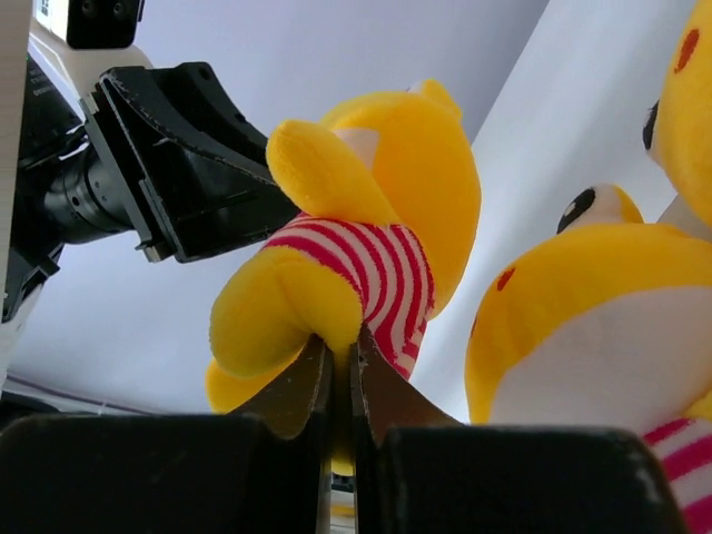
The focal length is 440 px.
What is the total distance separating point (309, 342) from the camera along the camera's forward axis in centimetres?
12.1

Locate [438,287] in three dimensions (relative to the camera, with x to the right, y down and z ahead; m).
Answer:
(0.034, 0.007, 0.181)

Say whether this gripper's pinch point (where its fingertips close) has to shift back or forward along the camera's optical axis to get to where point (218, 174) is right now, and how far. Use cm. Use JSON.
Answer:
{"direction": "forward", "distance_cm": 7.4}

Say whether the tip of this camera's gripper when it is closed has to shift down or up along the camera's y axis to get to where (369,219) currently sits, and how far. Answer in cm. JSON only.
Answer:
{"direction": "up", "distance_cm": 3.7}

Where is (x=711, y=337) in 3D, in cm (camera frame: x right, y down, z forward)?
(9.2, 1.7, 11.2)

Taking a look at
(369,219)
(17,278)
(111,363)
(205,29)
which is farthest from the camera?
(111,363)

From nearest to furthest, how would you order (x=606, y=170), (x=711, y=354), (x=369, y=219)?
(x=711, y=354)
(x=369, y=219)
(x=606, y=170)

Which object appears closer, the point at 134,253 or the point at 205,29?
the point at 205,29

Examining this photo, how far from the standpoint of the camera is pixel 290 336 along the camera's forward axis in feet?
0.407

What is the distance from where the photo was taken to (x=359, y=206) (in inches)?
5.72

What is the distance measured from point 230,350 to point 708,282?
13.3cm

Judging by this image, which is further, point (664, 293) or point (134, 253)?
point (134, 253)

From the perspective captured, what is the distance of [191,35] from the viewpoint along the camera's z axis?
1.768 feet

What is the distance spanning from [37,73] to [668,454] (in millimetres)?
339

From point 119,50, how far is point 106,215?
0.092m

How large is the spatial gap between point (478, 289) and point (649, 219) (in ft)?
0.592

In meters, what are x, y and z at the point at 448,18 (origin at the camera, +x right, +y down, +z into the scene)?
(0.121, -0.327, 0.560)

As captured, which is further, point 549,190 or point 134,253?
point 134,253

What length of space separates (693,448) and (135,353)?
0.809 m

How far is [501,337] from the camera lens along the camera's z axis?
0.158 m

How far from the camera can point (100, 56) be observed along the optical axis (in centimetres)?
22.7

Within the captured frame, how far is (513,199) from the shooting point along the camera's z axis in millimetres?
437

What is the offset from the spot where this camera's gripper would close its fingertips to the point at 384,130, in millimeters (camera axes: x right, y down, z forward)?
(15, -77, 29)

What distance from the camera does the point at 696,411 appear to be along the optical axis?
4.40 inches

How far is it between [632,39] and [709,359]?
34.6 cm

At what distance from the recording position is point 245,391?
130 mm

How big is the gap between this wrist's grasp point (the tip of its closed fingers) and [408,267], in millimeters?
30
